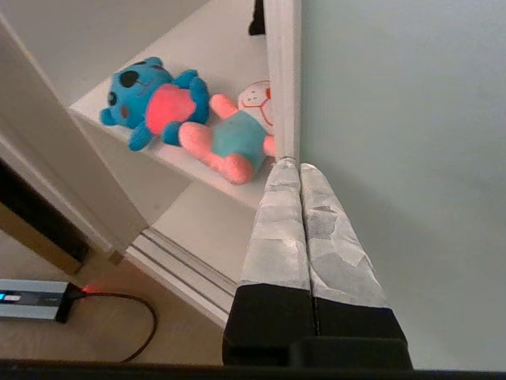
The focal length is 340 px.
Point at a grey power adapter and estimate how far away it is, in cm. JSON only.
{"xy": [22, 298], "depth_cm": 94.9}
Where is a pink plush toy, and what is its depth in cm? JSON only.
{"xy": [231, 146], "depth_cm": 44.9}
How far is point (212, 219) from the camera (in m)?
1.028
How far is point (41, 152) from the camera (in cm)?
64.9
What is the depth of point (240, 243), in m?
0.974
